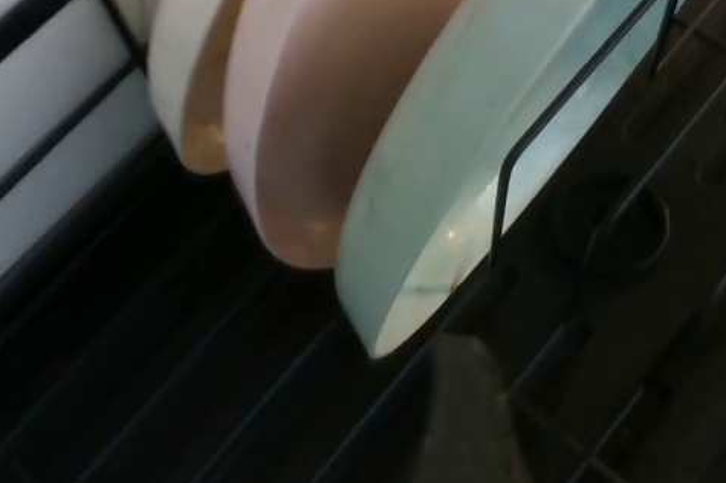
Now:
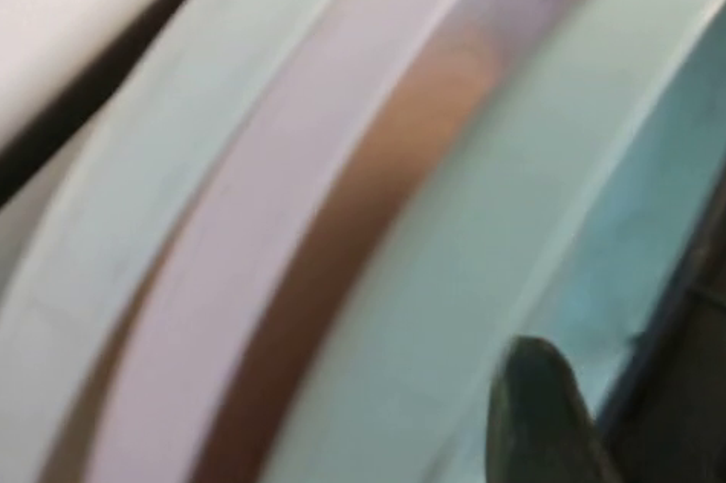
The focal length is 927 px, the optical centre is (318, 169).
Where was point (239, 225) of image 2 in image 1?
out of view
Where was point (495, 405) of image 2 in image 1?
on the gripper
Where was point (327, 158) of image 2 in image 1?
out of view
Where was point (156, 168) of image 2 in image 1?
out of view
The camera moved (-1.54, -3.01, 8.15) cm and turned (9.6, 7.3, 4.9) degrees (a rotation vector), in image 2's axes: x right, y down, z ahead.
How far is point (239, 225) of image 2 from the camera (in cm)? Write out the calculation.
Same point in image 1: out of view, so can't triangulate
Estimated depth ≈ 12.4 cm
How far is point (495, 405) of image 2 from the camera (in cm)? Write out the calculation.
Same point in image 1: it moves with the camera, so can't triangulate
Estimated depth ≈ 9.5 cm
